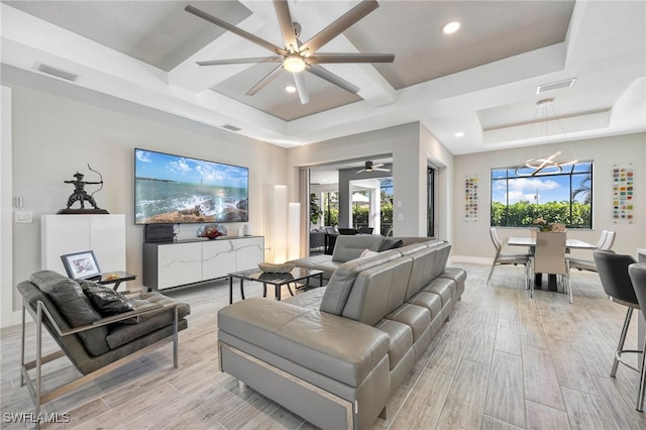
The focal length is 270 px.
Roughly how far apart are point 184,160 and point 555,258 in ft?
20.0

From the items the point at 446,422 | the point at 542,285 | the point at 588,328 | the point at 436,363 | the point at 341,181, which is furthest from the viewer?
the point at 341,181

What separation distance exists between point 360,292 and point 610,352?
8.15 ft

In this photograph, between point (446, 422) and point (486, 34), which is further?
point (486, 34)

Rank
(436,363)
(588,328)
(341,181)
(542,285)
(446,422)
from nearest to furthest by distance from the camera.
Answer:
(446,422)
(436,363)
(588,328)
(542,285)
(341,181)

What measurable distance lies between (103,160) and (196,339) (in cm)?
293

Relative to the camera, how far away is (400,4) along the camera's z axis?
98.3 inches

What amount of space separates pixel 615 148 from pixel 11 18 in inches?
376

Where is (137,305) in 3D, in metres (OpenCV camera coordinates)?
(-1.54, 0.75, 2.25)

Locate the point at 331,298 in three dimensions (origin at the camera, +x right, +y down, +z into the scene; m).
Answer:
(0.06, 0.55, 1.79)

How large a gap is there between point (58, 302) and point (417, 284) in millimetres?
2716

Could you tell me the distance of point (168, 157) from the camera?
4.38 metres

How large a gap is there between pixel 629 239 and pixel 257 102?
7.83 meters

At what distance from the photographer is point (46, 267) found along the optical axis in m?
3.07

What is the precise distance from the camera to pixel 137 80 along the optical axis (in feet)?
11.2

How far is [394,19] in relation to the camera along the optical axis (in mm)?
2703

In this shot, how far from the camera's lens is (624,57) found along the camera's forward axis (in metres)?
2.79

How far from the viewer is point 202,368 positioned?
2160mm

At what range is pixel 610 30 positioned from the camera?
2.39 metres

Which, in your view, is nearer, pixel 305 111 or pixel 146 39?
pixel 146 39

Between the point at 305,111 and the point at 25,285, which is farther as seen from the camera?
the point at 305,111

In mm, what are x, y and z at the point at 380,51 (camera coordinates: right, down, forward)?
(685, -1957, 3236)

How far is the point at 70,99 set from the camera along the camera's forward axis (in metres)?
3.47
